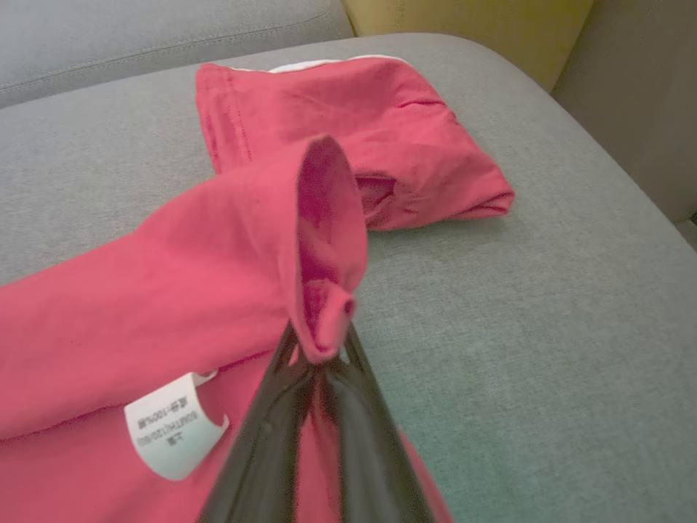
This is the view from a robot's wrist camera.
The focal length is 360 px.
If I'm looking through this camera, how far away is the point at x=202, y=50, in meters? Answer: 0.455 m or so.
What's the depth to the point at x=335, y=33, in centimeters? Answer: The point at x=335, y=33 sits about 51.1 cm away.
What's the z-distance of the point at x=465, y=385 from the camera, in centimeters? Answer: It's roughly 16.8 cm from the lens.
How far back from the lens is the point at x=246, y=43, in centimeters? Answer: 46.7 cm.
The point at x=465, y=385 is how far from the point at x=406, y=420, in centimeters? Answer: Roughly 3.3 cm.
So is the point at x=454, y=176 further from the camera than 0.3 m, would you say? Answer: nope
